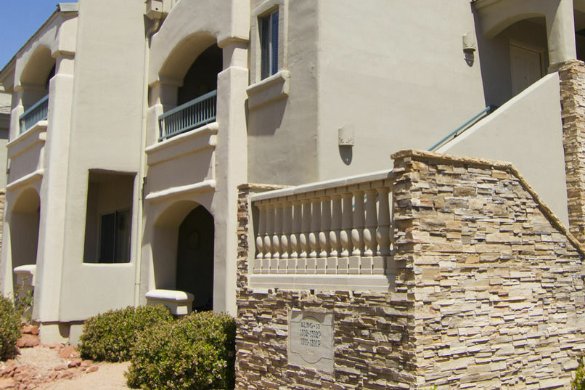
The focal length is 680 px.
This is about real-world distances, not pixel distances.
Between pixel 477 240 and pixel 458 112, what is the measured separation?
20.3 ft

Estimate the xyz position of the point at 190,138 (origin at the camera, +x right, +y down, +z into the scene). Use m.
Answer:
(-2.09, -1.21, 14.50)

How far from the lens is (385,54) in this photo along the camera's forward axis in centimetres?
1247

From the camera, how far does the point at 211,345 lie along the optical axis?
36.7ft

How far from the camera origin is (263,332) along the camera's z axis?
9794mm

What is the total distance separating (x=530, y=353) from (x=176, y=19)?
11.2 m

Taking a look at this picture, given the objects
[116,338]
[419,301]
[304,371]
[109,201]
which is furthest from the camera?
[109,201]

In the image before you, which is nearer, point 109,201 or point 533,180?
point 533,180

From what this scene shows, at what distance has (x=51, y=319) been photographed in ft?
51.5

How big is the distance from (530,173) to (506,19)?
414cm

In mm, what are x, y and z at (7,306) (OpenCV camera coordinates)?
(-5515, 2160, 14070)

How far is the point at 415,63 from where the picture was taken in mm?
12862

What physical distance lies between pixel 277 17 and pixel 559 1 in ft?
17.9

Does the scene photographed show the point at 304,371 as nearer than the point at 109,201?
Yes

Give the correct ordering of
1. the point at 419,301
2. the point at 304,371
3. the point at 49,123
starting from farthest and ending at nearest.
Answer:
the point at 49,123 → the point at 304,371 → the point at 419,301

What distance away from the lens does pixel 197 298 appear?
18.7 m

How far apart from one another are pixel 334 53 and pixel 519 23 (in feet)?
18.6

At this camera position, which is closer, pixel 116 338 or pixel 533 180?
pixel 533 180

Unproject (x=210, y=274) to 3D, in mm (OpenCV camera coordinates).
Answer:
(-2184, 2154, 19032)

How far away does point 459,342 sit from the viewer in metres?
7.48

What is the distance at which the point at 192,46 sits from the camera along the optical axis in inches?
622

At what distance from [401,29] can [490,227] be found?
6056mm

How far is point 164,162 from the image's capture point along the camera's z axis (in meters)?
15.8
